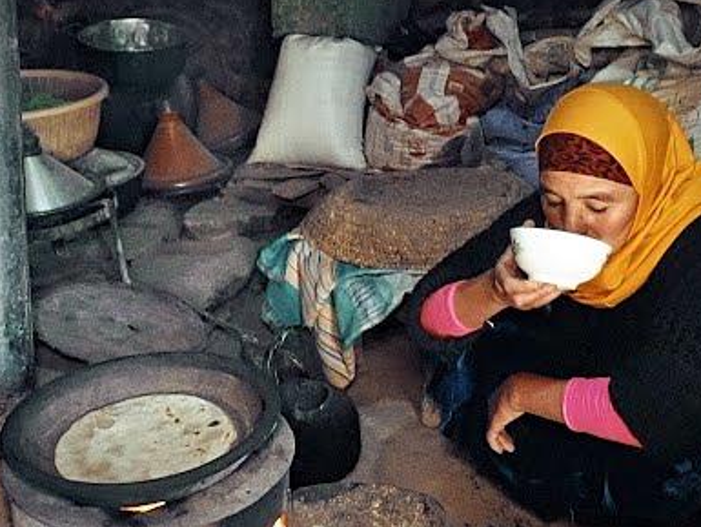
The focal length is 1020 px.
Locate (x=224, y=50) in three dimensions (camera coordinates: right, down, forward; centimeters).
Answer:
(-74, -126, 610)

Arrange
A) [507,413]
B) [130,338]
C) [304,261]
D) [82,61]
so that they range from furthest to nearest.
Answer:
[82,61], [304,261], [130,338], [507,413]

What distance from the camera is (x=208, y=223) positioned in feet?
16.0

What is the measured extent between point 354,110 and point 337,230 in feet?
4.19

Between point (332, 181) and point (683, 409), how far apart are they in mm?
2521

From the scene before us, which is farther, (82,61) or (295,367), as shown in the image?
(82,61)

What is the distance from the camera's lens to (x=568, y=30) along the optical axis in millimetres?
5486

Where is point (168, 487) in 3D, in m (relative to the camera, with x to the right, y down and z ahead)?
(-0.41, 0.50, 2.27)

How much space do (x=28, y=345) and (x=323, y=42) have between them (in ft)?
8.83

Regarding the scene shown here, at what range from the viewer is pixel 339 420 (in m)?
3.48

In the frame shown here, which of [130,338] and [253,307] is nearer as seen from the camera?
[130,338]

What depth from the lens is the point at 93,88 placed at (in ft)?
14.7

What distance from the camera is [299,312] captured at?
4.44 meters

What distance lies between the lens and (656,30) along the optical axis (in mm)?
4615

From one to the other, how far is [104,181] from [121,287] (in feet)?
1.40

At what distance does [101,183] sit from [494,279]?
1775 mm

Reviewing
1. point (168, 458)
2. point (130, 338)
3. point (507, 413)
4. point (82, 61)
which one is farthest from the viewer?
point (82, 61)

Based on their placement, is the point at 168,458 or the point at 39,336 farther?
the point at 39,336

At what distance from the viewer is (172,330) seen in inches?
145

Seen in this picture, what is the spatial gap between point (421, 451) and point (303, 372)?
0.60 metres

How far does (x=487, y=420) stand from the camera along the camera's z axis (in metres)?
3.31

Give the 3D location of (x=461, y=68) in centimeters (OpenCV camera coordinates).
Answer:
(54, -94, 493)

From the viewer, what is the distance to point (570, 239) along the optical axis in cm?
242
